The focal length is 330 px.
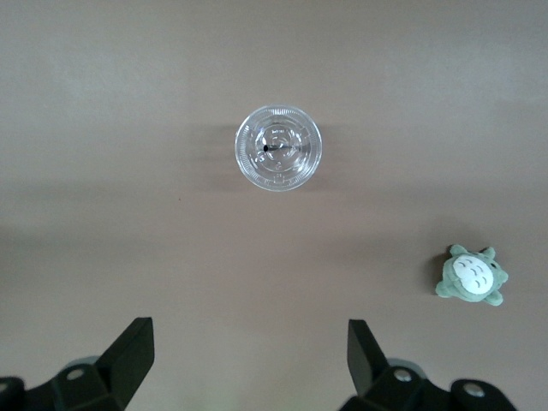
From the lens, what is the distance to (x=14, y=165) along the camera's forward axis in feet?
1.690

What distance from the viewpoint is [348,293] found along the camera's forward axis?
581mm

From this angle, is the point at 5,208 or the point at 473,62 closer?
the point at 473,62

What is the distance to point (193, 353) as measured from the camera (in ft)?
1.983

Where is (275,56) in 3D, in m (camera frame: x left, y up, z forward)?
(0.001, 0.220, 0.484)

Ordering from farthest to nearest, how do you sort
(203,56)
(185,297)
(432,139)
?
(185,297) → (432,139) → (203,56)

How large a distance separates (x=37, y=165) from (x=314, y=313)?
517 millimetres

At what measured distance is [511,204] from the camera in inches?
21.52

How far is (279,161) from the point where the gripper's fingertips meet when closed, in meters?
0.247

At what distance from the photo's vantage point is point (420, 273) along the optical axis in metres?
0.574

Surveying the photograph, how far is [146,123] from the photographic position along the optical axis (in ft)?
1.652

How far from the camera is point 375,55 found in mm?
486

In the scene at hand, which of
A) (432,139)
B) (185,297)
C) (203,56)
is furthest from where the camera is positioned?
(185,297)

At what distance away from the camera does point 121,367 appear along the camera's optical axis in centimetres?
11.8

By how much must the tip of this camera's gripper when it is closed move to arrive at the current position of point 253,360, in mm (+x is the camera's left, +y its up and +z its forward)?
(32, -224, 446)

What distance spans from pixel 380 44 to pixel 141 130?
379 millimetres

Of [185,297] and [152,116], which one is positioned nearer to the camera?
[152,116]

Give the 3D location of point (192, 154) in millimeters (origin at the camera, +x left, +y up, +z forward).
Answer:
(131, 81, 516)

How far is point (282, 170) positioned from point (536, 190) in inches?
17.70

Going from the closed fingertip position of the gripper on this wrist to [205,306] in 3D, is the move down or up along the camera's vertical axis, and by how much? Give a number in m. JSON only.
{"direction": "down", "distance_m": 0.115}

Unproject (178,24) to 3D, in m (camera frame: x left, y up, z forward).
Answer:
(0.140, 0.261, 0.471)

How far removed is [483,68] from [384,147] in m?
0.183

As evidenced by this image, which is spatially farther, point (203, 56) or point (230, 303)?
point (230, 303)

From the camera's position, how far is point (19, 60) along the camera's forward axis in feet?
1.570

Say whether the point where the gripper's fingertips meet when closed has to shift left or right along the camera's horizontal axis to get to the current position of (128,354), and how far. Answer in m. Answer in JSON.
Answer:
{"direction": "left", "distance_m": 0.045}

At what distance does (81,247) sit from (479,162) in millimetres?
666

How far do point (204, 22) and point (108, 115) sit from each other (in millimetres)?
198
